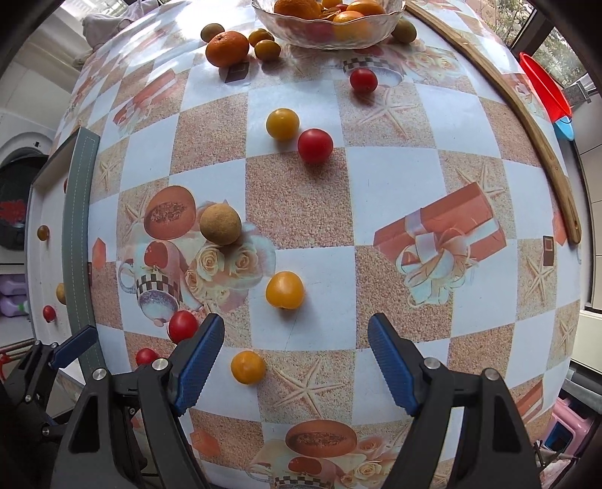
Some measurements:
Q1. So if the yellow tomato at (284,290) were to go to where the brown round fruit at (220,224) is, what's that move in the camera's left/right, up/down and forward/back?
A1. left by 0.036 m; up by 0.036 m; forward by 0.002 m

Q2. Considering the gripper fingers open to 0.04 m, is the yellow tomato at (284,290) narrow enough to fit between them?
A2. yes

